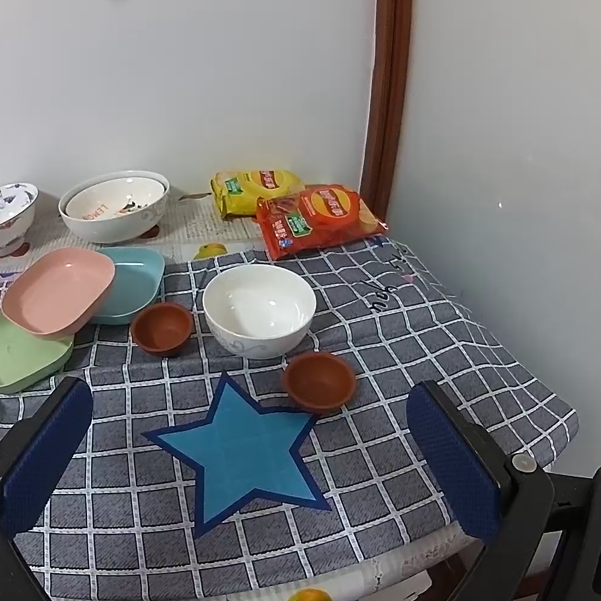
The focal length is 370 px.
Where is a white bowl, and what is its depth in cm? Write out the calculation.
Position in the image: (258, 309)
Opposite edges: (204, 311), (315, 311)
Size in pixels = 315 - 204 = 111 px
Real size ≈ 12.0 cm
Depth = focal length × real size / size in pixels = 370 × 12.0 / 111 = 40.0 cm
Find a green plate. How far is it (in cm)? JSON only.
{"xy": [7, 358], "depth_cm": 37.9}
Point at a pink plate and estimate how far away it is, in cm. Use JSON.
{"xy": [54, 298], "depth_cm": 42.4}
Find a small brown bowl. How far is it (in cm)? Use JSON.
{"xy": [318, 380], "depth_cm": 36.6}
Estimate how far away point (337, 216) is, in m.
0.558
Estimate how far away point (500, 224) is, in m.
0.479
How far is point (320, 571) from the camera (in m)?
0.219
